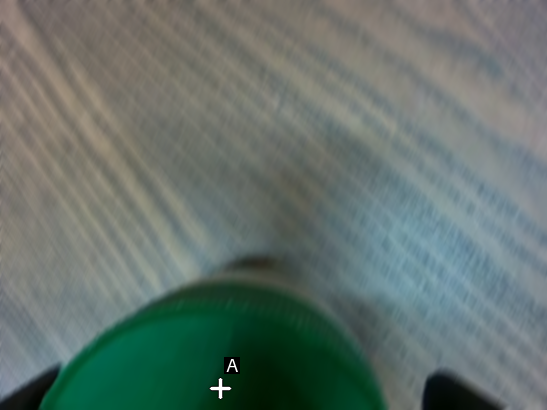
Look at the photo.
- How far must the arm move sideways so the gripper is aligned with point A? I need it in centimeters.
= 0.6 left
